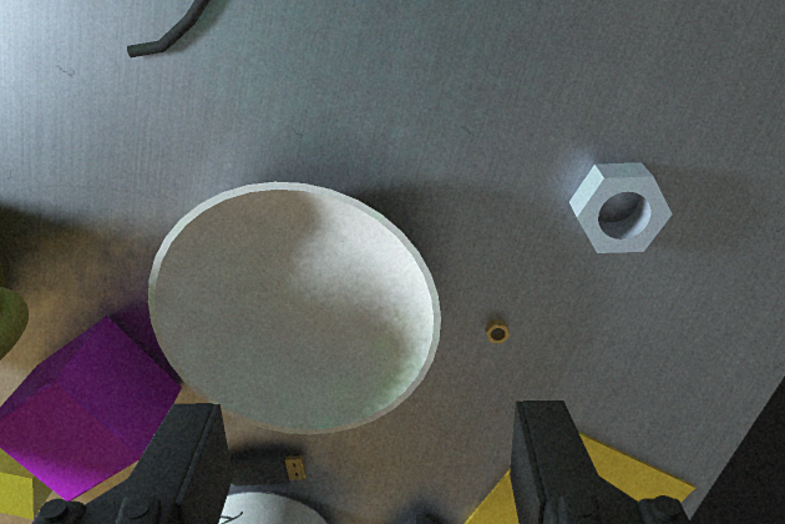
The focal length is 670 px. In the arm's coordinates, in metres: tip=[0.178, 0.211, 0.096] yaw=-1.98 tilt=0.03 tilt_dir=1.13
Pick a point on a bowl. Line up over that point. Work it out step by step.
Bowl: at (294, 307)
Where the gripper would land: (393, 231)
Offset right in the picture ≈ -0.047 m
Offset up in the picture ≈ -0.050 m
Picture right, in the arm's axes = (cos(yaw), sin(yaw)) = (cos(-1.98), sin(-1.98)) = (-0.398, -0.917)
Picture up, in the arm's axes = (-sin(yaw), cos(yaw)) = (0.917, -0.398)
Move = offset right × picture right + offset up × picture up = -0.047 × (-0.398, -0.917) + (-0.050) × (0.917, -0.398) = (-0.027, 0.063) m
New position = tip + move = (0.178, 0.211) + (-0.027, 0.063) = (0.151, 0.274) m
Length of the move = √((-0.027)² + 0.063²) = 0.069 m
Lined up already (within 0.02 m)? 0.069 ≥ 0.02, so no
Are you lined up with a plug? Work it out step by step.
Plug: at (266, 468)
Where the gripper would land: (393, 231)
Offset right in the picture ≈ -0.071 m
Offset up in the picture ≈ -0.144 m
Picture right, in the arm's axes = (cos(yaw), sin(yaw)) = (cos(-1.98), sin(-1.98)) = (-0.398, -0.917)
Picture up, in the arm's axes = (-sin(yaw), cos(yaw)) = (0.917, -0.398)
Move = offset right × picture right + offset up × picture up = -0.071 × (-0.398, -0.917) + (-0.144) × (0.917, -0.398) = (-0.104, 0.122) m
New position = tip + move = (0.178, 0.211) + (-0.104, 0.122) = (0.074, 0.333) m
Length of the move = √((-0.104)² + 0.122²) = 0.160 m
Lined up (within 0.02 m)? 0.160 ≥ 0.02, so no
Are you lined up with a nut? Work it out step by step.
Nut: at (497, 337)
Where the gripper would land: (393, 231)
Offset right in the picture ≈ 0.046 m
Offset up in the picture ≈ -0.066 m
Picture right, in the arm's axes = (cos(yaw), sin(yaw)) = (cos(-1.98), sin(-1.98)) = (-0.398, -0.917)
Picture up, in the arm's axes = (-sin(yaw), cos(yaw)) = (0.917, -0.398)
Move = offset right × picture right + offset up × picture up = 0.046 × (-0.398, -0.917) + (-0.066) × (0.917, -0.398) = (-0.079, -0.016) m
New position = tip + move = (0.178, 0.211) + (-0.079, -0.016) = (0.099, 0.195) m
Length of the move = √((-0.079)² + (-0.016)²) = 0.081 m
Lined up (within 0.02 m)? 0.081 ≥ 0.02, so no
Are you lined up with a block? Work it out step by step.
Block: at (85, 411)
Where the gripper would land: (393, 231)
Offset right in the picture ≈ -0.129 m
Offset up in the picture ≈ -0.072 m
Picture right, in the arm's axes = (cos(yaw), sin(yaw)) = (cos(-1.98), sin(-1.98)) = (-0.398, -0.917)
Picture up, in the arm's axes = (-sin(yaw), cos(yaw)) = (0.917, -0.398)
Move = offset right × picture right + offset up × picture up = -0.129 × (-0.398, -0.917) + (-0.072) × (0.917, -0.398) = (-0.015, 0.147) m
New position = tip + move = (0.178, 0.211) + (-0.015, 0.147) = (0.163, 0.358) m
Length of the move = √((-0.015)² + 0.147²) = 0.148 m
Lined up (within 0.02 m)? 0.148 ≥ 0.02, so no
